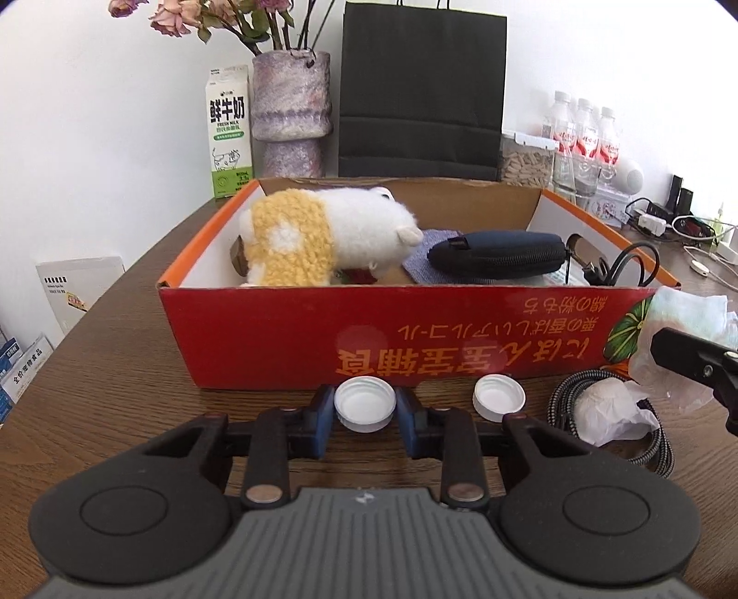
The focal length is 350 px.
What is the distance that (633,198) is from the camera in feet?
1.859

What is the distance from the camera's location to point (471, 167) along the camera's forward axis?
19.61 inches

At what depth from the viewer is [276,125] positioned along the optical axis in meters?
0.456

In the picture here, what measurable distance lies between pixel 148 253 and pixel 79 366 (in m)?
0.202

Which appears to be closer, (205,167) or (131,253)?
(205,167)

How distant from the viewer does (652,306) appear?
5.07 inches

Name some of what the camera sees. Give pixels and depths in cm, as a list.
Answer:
- white cap (365,403): 14.7 cm

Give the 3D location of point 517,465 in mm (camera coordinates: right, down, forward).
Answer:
(38, 39, 74)

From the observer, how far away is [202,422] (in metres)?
0.087

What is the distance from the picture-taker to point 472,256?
202 mm

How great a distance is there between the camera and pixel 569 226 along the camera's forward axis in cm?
30.5

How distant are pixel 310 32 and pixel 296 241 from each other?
1.632 feet

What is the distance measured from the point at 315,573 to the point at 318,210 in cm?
19.6

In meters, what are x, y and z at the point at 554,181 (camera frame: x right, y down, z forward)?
(0.313, -0.212, 0.484)

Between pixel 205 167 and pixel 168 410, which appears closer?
pixel 168 410

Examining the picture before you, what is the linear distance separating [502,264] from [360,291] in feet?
0.322

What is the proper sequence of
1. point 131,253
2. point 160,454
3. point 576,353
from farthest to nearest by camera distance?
point 131,253 > point 576,353 > point 160,454

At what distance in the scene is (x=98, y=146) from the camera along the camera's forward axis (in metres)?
0.547
